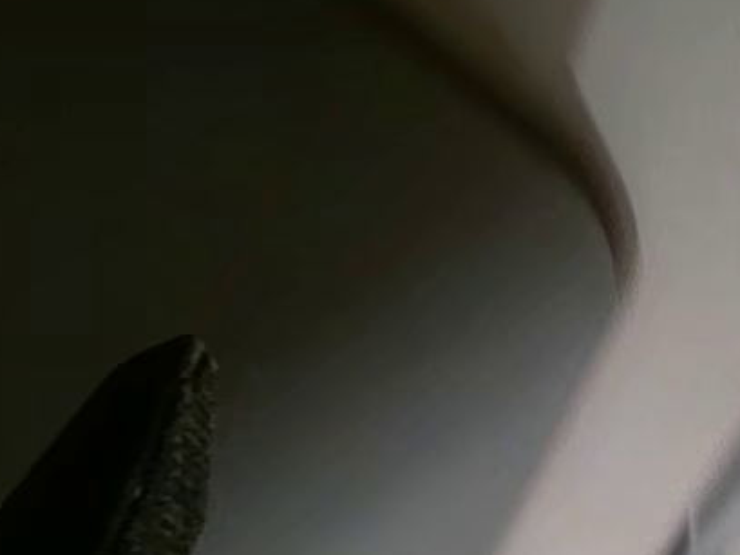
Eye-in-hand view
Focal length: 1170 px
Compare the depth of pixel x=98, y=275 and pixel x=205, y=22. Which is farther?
pixel x=205, y=22
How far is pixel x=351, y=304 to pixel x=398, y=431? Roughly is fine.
24 mm
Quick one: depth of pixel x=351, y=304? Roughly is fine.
203 mm
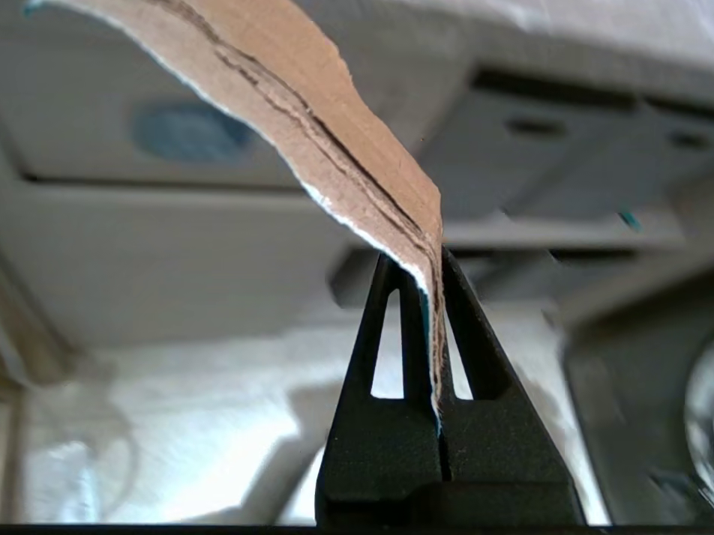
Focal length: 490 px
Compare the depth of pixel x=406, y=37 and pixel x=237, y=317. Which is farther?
pixel x=237, y=317
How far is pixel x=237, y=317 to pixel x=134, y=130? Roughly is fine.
542 mm
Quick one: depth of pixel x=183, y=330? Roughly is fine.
952 mm
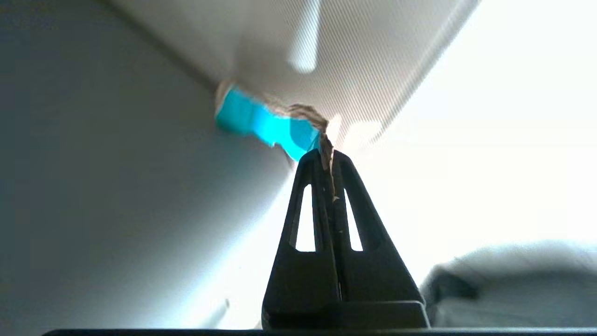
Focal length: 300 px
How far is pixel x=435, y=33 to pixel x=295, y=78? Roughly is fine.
81 mm
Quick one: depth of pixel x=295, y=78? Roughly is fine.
187 mm
